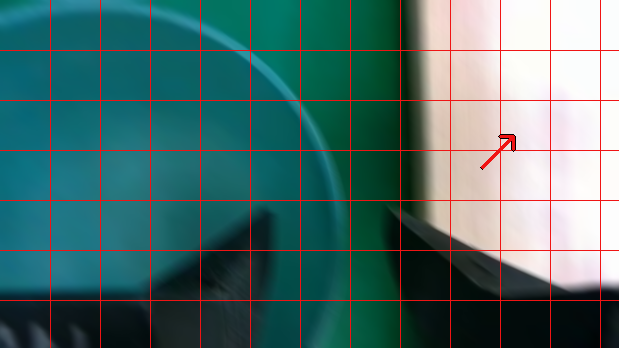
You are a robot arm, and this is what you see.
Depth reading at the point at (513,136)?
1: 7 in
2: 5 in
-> 2
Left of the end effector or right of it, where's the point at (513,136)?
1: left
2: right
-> 2
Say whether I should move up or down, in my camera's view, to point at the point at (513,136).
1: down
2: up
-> 2
